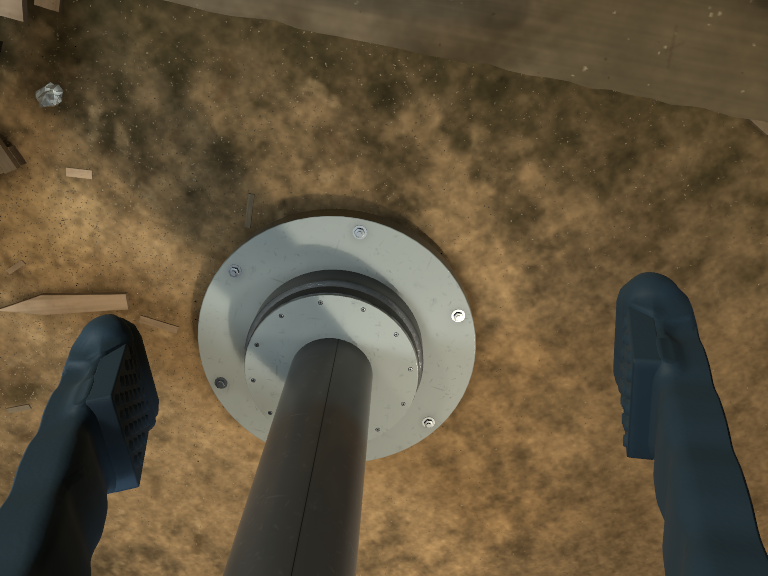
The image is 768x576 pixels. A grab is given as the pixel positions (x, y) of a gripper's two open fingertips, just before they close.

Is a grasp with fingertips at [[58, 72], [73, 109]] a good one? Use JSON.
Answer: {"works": false, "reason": "slips"}

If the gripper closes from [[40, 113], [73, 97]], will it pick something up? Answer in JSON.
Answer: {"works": false, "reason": "slips"}

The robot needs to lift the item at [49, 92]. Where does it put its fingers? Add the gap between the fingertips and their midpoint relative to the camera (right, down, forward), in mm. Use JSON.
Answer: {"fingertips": [[28, 97], [73, 90]], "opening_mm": 82, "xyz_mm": [-577, -336, 1111]}

